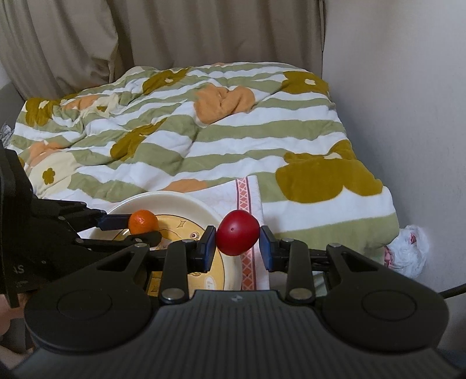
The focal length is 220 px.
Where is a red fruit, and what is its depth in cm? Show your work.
Location: (237, 233)
Edges: (222, 253), (251, 214)
Size in the image = sqrt((251 - 222)**2 + (253 - 214)**2) = 49 px
Physical size ~ 3.2 cm
Depth = focal length * physical size / size in the image = 220 * 3.2 / 49 = 14.4 cm
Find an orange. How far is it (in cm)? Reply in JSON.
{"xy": [143, 222], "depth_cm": 22.5}
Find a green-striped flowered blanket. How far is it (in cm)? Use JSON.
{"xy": [233, 139], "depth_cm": 64.8}
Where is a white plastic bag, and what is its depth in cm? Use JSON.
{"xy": [407, 251], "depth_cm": 43.2}
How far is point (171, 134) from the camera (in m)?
0.62
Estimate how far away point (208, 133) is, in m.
0.68
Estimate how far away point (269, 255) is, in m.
0.10
